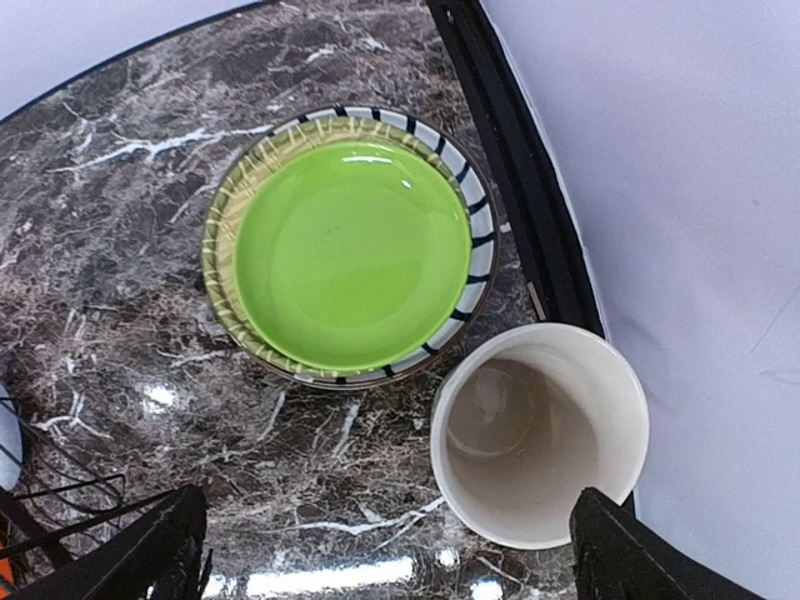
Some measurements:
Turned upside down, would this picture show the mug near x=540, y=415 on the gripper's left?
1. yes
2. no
1
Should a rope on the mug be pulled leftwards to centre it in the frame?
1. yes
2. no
1
